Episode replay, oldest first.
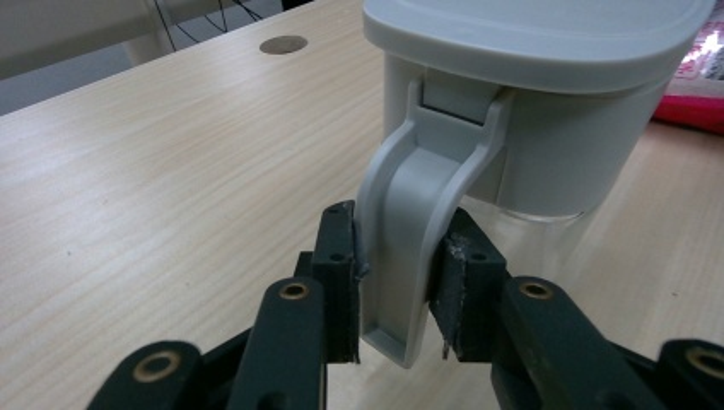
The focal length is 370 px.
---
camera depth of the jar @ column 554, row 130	7.1 cm.
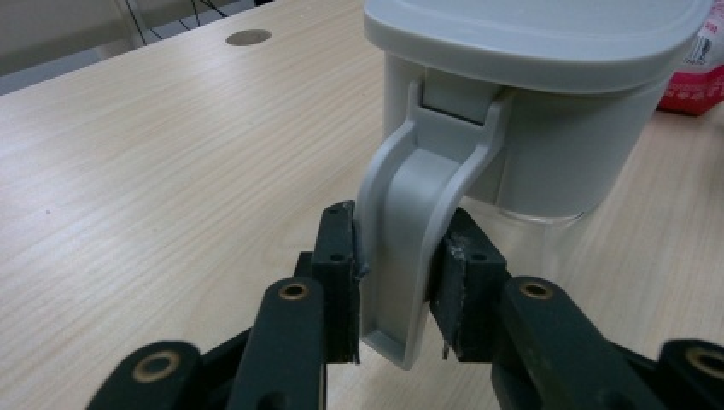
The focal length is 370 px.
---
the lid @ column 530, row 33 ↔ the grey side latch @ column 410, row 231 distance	4.2 cm.
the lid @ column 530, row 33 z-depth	6.1 cm.
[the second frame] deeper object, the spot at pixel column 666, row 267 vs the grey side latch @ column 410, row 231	The spot at pixel column 666, row 267.
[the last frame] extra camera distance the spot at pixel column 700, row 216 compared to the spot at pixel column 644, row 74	13.2 cm.
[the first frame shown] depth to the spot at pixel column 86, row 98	31.4 cm.
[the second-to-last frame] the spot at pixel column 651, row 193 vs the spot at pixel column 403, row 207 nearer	The spot at pixel column 403, row 207.
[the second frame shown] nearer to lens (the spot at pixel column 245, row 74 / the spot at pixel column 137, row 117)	The spot at pixel column 137, row 117.
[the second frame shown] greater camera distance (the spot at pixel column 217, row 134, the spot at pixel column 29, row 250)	The spot at pixel column 217, row 134.
